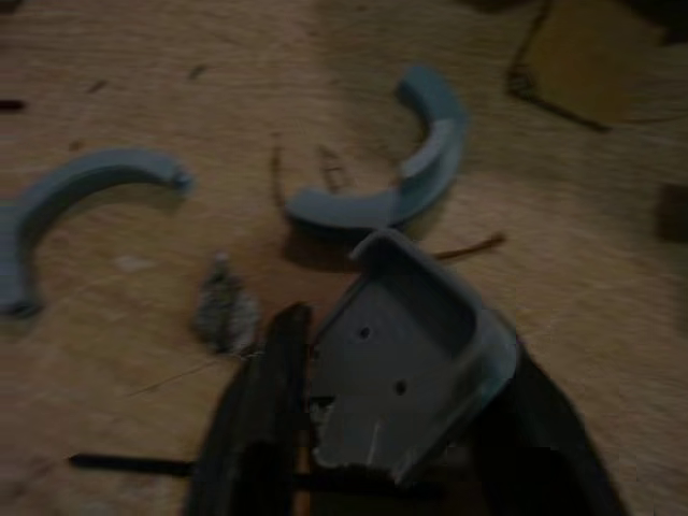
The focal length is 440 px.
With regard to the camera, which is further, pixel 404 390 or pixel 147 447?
pixel 147 447

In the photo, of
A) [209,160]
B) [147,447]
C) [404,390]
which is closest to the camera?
[404,390]

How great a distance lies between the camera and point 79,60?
173 millimetres

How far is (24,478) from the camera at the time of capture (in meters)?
0.113

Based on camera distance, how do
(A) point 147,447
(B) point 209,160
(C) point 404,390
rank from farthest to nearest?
(B) point 209,160 > (A) point 147,447 > (C) point 404,390

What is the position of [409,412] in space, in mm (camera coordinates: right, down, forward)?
(12, 29, 78)

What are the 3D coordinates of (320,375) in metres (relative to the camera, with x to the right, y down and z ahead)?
(-0.005, 0.028, 0.099)

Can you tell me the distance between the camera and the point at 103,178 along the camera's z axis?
147 millimetres

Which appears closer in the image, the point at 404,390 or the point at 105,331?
the point at 404,390

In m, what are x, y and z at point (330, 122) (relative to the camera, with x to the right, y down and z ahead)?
(-0.005, -0.048, 0.158)

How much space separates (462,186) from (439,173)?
1.2cm

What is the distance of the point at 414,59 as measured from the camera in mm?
168

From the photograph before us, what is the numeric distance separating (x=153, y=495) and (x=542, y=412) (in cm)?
9.7

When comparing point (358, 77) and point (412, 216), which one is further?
point (358, 77)

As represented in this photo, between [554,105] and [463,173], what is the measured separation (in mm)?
45

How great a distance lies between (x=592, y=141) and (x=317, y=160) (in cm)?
9.6

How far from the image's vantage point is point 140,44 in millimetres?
176

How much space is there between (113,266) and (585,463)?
134mm

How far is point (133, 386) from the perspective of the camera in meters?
0.122

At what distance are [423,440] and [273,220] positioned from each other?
3.50 inches

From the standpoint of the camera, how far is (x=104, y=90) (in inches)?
6.59

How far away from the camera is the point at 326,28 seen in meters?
0.177

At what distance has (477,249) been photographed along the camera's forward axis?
135mm
